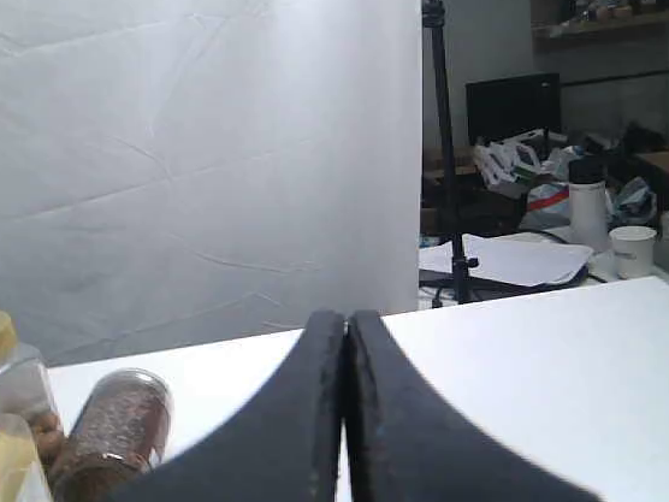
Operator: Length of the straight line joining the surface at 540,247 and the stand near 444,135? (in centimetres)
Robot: I get 39.5 centimetres.
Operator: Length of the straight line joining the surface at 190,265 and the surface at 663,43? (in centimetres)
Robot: I get 353.0 centimetres.
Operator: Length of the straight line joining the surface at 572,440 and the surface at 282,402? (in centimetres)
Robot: I get 46.1 centimetres.
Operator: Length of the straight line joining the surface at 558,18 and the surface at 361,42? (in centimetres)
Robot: I get 306.1 centimetres.
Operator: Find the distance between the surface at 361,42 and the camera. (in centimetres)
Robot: Roughly 97.0 centimetres.
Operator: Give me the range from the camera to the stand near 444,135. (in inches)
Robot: Around 40.0 inches.
